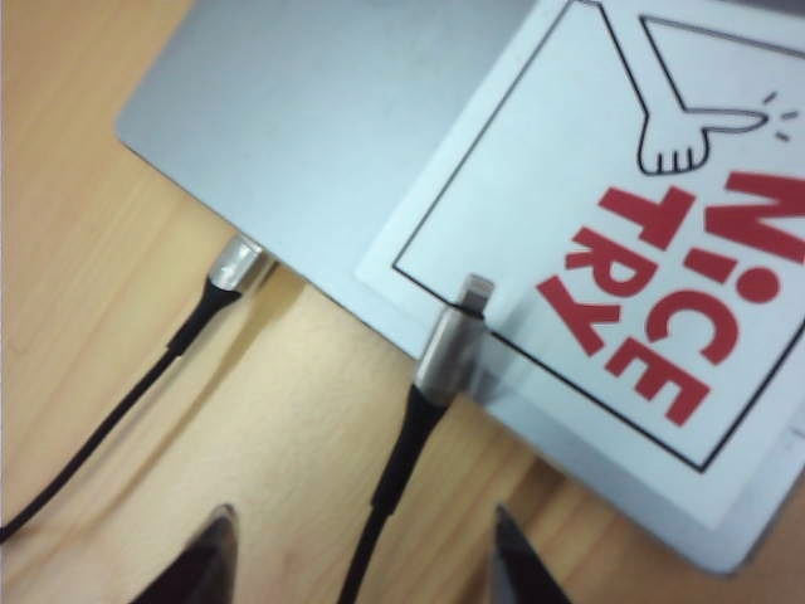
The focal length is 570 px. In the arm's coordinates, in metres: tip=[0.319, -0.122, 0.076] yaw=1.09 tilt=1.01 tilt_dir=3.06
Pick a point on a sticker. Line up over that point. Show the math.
Sticker: at (603, 239)
Spot straight below the gripper: (469, 536)
Offset right in the picture ≈ 0.040 m
Offset up in the picture ≈ 0.056 m
Picture right, in the arm's axes = (cos(yaw), sin(yaw)) = (cos(1.09), sin(1.09)) = (0.462, 0.887)
Picture up, in the arm's axes = (-sin(yaw), cos(yaw)) = (-0.887, 0.462)
Move = offset right · picture right + offset up · picture up = 0.040 · (0.462, 0.887) + 0.056 · (-0.887, 0.462) = (-0.031, 0.061) m
New position = tip + move = (0.319, -0.122) + (-0.031, 0.061) = (0.288, -0.061) m
Length of the move = √((-0.031)² + 0.061²) = 0.068 m
Lined up to begin with (within 0.02 m)? 0.068 ≥ 0.02, so no
